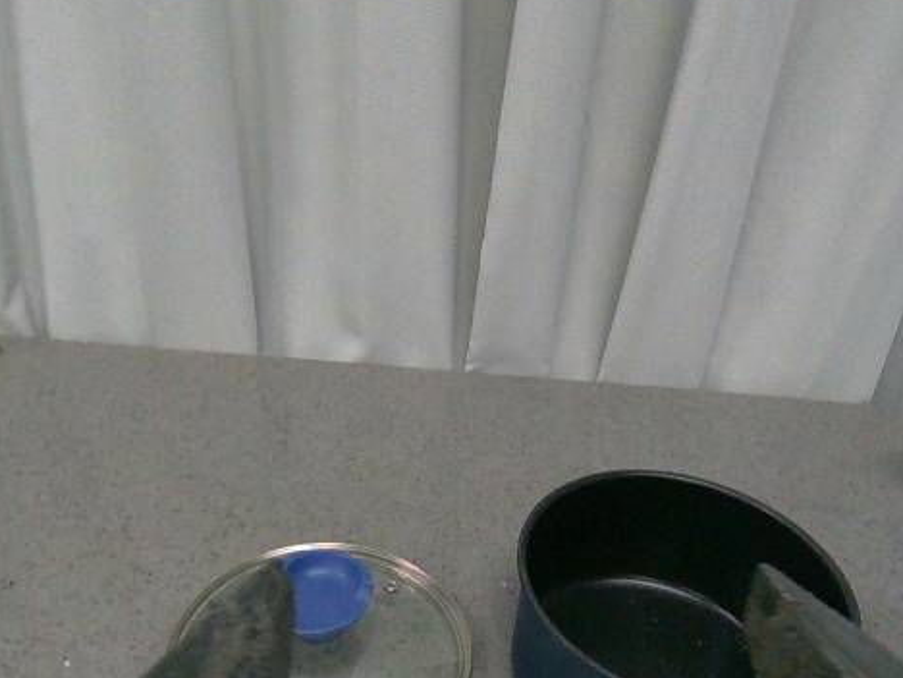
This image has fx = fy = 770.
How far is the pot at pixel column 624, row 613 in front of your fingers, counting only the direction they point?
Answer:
Approximately 0.279m.
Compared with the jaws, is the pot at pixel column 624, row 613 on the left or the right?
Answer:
Right!
